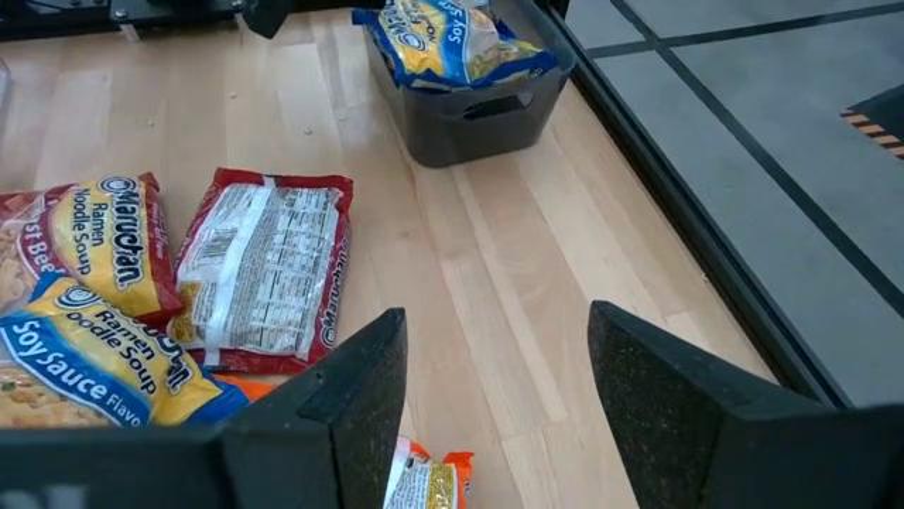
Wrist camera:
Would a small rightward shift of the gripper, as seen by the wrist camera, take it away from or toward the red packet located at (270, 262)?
away from
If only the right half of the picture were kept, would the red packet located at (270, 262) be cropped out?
yes
